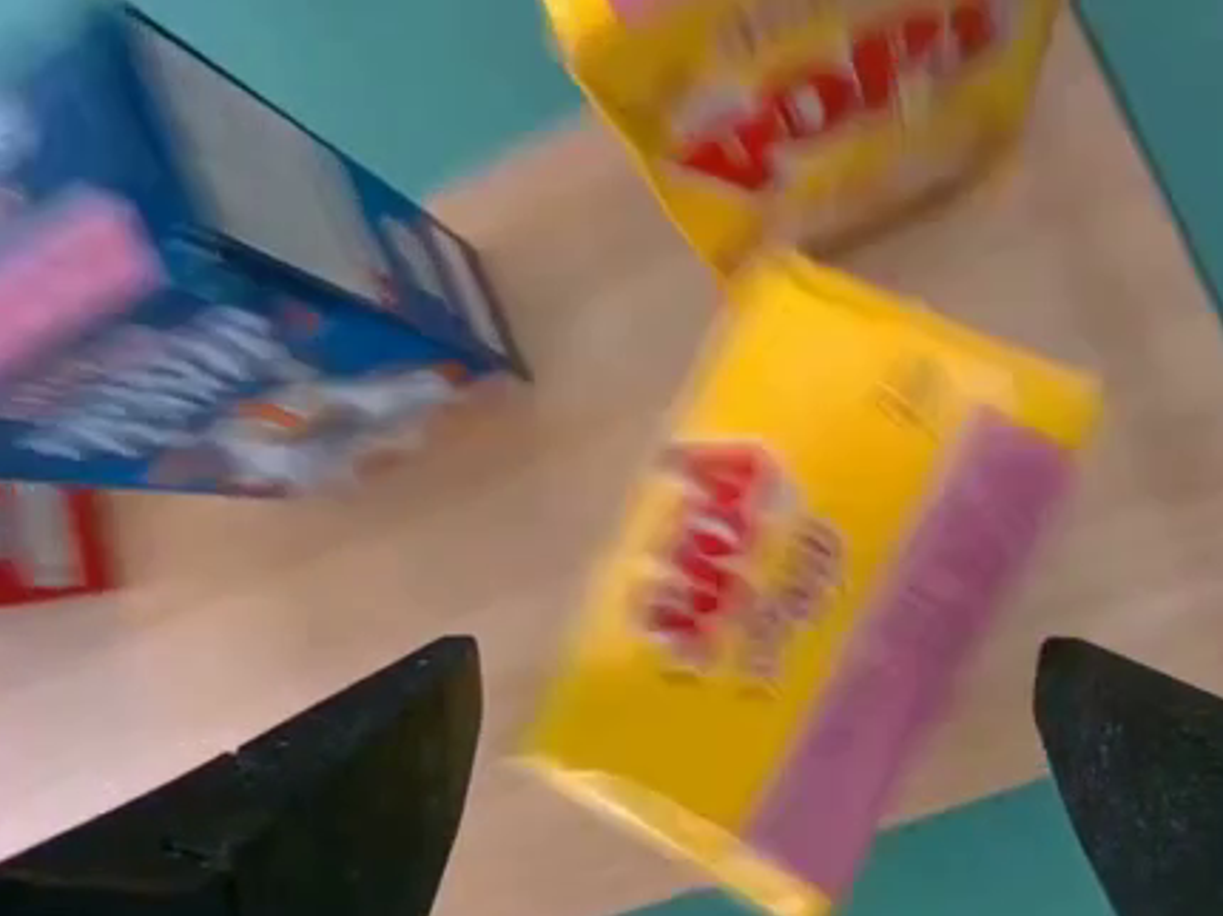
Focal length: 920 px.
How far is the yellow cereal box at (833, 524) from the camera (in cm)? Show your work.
Physical span ≈ 6.5 cm
Opposite edges: (677, 850), (933, 316)
Apparent span = √((933 - 677)² + (850 - 316)²) = 592 px
Distance from the camera = focal length · physical span / apparent span = 920 · 6.5 / 592 = 10.1 cm
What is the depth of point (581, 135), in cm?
24.1
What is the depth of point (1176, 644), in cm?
20.3
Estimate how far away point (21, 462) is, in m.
0.160
